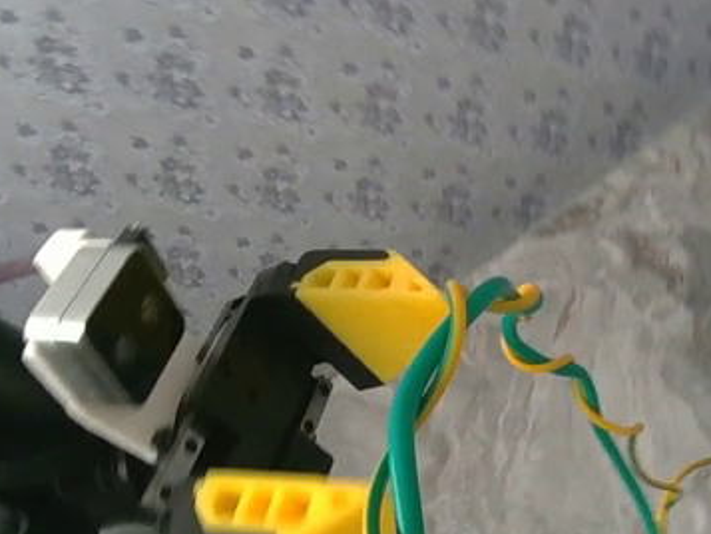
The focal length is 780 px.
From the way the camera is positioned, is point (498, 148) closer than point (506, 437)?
No

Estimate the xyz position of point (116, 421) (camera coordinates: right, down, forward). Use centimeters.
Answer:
(-8.0, 5.2, 26.1)

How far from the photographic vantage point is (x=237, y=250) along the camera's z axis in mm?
738

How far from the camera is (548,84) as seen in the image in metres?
0.720

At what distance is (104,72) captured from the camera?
0.630 m

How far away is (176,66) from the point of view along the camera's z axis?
639 mm

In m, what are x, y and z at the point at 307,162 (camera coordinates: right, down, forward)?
(-0.042, -0.092, 0.706)

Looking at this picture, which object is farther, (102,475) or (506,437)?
(506,437)

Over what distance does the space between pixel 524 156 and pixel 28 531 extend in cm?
55.8

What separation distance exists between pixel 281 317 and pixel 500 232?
519mm

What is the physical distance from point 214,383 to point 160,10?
419 mm

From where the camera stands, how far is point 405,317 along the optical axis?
0.941ft

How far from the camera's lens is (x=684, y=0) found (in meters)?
0.708

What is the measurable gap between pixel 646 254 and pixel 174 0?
0.416 m

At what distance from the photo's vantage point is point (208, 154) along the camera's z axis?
2.239ft

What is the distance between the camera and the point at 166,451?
0.278 meters

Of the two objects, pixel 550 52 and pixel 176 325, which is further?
pixel 550 52

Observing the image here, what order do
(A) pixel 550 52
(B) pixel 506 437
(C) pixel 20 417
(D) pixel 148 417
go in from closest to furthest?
(D) pixel 148 417 < (C) pixel 20 417 < (B) pixel 506 437 < (A) pixel 550 52

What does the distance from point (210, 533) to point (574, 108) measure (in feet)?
2.014

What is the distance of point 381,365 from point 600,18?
20.07 inches

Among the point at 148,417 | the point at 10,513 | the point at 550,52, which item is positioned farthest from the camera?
the point at 550,52

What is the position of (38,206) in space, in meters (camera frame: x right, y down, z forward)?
(-0.265, -0.050, 0.673)

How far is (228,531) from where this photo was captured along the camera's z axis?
226mm
